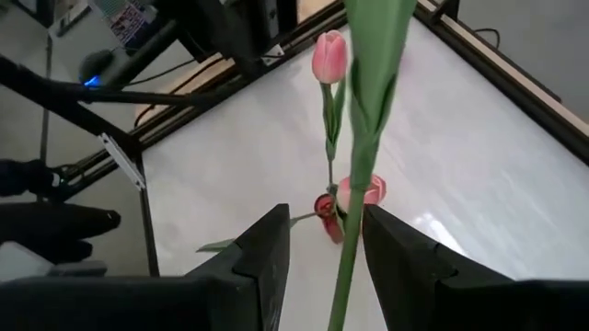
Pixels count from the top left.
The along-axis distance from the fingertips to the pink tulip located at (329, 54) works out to 186 mm.
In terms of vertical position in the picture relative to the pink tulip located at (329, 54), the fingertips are further down.
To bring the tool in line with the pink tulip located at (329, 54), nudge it right.
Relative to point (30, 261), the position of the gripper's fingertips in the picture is higher.
